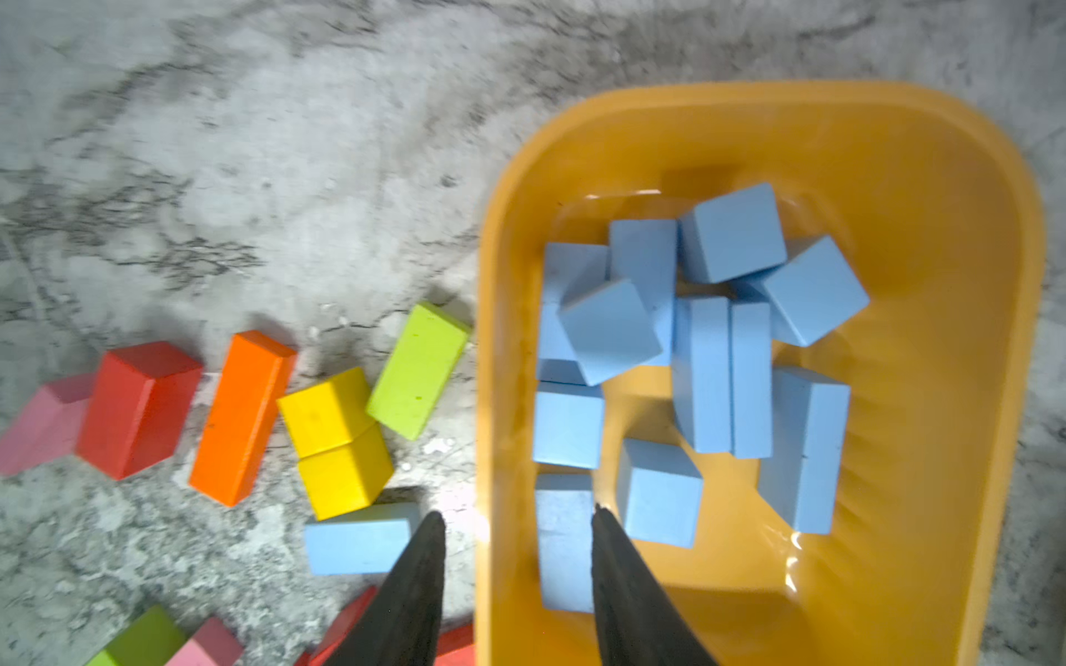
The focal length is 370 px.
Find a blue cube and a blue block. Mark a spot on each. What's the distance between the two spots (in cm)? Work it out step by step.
Blue cube: pixel (568, 410), depth ≈ 16.1 cm
Blue block: pixel (730, 230), depth ≈ 14.6 cm
Difference across the image ≈ 9.3 cm
Depth difference = 16.1 - 14.6 = 1.5 cm
Total distance = √(difference across the image² + depth difference²) = √(9.3² + 1.5²) = 9.4 cm
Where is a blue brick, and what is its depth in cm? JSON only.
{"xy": [660, 479], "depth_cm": 16.0}
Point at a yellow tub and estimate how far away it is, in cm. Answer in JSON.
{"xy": [890, 170], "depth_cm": 13.0}
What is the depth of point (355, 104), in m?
0.19
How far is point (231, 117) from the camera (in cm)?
20.0
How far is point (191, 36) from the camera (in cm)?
19.8
